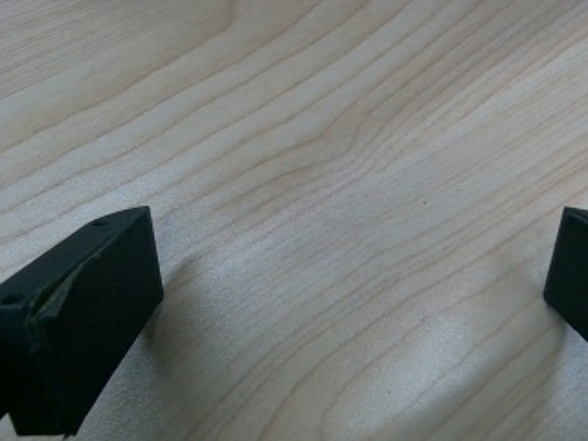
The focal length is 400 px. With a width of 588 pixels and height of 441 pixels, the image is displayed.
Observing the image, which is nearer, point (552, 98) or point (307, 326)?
point (307, 326)

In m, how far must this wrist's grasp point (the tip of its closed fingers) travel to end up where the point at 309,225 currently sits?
0.022

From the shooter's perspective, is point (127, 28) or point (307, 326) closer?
point (307, 326)

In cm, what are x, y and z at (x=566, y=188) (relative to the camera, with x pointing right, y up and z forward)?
(9.4, 1.1, 13.0)

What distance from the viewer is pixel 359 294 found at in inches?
4.71

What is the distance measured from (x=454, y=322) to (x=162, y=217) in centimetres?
9.7

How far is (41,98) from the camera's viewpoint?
0.507 feet

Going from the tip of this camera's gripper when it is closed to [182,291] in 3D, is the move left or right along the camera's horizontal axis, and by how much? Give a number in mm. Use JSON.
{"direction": "left", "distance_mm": 51}

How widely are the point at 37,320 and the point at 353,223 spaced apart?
0.091 metres

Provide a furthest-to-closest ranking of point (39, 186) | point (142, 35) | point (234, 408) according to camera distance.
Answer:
point (142, 35), point (39, 186), point (234, 408)

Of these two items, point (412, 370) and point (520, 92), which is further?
point (520, 92)

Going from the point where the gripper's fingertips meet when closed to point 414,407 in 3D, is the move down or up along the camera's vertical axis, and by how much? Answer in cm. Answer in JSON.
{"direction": "down", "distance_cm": 4.3}

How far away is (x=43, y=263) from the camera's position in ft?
0.228

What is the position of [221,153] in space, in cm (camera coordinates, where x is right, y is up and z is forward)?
(-2.5, 2.3, 14.2)

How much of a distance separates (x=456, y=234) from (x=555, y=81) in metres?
0.080

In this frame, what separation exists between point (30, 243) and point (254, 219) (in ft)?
0.233

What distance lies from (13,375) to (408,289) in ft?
0.315

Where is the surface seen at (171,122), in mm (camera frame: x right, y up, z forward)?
(-44, 36, 148)

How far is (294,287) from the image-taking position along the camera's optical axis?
0.122 metres

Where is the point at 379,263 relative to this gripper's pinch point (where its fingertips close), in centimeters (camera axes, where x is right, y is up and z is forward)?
(1.0, -0.6, 1.1)

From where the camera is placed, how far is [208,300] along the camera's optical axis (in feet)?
0.399

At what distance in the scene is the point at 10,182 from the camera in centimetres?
14.1

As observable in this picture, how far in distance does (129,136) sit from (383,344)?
11.1 centimetres

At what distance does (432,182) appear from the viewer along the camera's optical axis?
133mm

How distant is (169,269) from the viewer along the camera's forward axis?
126 millimetres

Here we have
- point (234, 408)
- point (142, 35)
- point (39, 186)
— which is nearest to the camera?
point (234, 408)

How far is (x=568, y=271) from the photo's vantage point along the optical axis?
86 millimetres
